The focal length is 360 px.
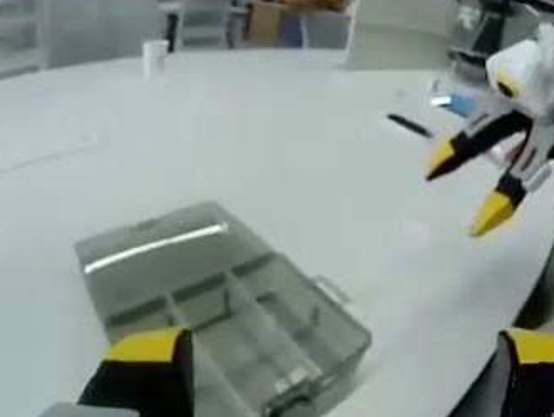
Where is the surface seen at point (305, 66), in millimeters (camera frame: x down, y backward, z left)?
(-472, -1116, -85)

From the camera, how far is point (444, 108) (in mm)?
936

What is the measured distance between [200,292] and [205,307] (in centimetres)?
1.7

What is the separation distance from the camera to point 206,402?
0.758 ft

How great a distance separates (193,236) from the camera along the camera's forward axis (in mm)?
358

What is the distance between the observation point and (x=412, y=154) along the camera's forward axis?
62.0cm

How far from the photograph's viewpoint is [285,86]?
0.883 m

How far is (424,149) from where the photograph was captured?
645 mm

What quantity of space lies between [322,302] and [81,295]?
0.223 metres

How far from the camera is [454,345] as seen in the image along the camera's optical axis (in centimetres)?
28.4

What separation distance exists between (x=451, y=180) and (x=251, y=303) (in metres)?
0.449

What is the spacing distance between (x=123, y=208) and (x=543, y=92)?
1.509ft

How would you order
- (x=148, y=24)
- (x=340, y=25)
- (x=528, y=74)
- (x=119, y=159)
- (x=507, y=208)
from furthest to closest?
(x=340, y=25) > (x=148, y=24) > (x=119, y=159) > (x=507, y=208) > (x=528, y=74)

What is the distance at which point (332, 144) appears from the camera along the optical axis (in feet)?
2.002

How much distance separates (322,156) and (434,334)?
13.84 inches

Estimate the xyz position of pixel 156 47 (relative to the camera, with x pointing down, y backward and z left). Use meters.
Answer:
(-0.416, -0.846, 0.338)

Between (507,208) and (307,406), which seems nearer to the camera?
(307,406)

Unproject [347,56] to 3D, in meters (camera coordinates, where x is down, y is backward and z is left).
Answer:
(-0.522, -1.122, -0.229)

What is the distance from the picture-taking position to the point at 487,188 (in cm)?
54.5

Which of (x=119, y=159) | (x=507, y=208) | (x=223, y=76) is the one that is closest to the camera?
(x=507, y=208)

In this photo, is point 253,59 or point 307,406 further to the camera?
point 253,59

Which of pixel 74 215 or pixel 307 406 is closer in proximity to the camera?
pixel 307 406

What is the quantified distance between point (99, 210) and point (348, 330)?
0.317 meters
